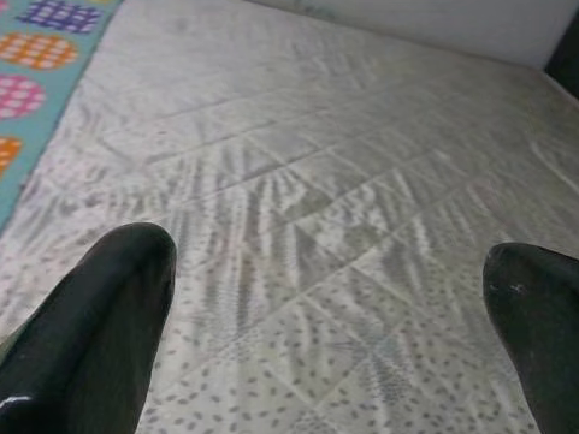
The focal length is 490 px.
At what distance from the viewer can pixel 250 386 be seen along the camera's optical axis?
438 millimetres

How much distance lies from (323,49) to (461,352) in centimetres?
85.1

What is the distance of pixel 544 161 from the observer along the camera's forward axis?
1003 mm

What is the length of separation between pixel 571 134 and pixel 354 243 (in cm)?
83.8

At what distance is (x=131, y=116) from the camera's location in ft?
2.433

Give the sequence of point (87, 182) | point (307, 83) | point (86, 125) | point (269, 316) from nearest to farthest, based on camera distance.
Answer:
point (269, 316) < point (87, 182) < point (86, 125) < point (307, 83)

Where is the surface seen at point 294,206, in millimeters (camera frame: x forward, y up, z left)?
(662, 14, -7)

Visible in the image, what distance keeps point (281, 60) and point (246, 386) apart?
2.568 feet

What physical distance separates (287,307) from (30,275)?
25.7 centimetres

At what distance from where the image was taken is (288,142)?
31.17 inches

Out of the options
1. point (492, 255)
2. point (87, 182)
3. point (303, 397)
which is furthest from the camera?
point (87, 182)

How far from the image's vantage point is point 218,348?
0.462 m

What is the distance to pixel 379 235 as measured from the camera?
660 mm

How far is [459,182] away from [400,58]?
56.5 cm

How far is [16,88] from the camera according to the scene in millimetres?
725

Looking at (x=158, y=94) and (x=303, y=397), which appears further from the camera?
(x=158, y=94)

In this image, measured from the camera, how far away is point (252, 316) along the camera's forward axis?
1.642 ft

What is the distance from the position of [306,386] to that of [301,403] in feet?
0.060

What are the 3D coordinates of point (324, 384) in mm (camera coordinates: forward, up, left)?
(458, -159, -33)

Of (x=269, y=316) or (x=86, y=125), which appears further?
(x=86, y=125)

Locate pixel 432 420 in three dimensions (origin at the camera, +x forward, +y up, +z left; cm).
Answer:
(45.4, -19.4, -13.6)

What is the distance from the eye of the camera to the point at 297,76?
3.310ft

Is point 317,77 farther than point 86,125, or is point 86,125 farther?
point 317,77
